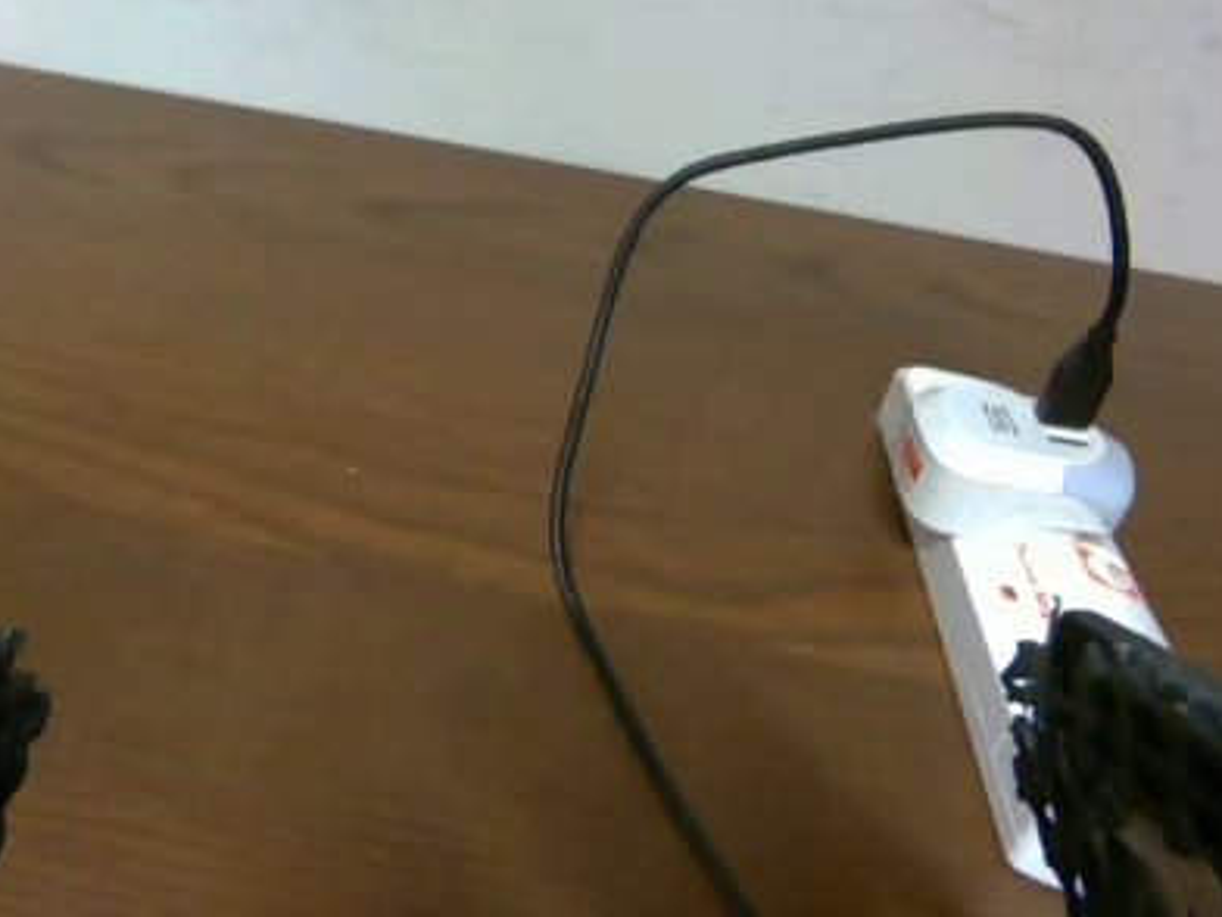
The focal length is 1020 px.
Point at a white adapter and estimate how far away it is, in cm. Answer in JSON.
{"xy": [1017, 485], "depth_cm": 31.8}
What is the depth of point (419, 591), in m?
0.309
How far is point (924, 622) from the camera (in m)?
0.322
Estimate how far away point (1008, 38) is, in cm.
54.9
